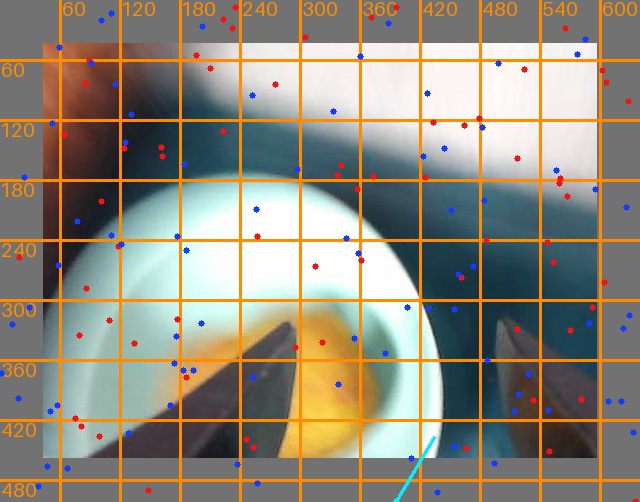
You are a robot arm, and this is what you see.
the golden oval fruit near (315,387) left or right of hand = left
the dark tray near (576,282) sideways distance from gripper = right: 7.3 cm
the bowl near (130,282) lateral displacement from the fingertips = left: 10.5 cm
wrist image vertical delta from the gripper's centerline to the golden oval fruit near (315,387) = down: 5.5 cm
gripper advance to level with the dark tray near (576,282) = 10.1 cm
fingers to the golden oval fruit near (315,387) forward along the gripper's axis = 5.3 cm
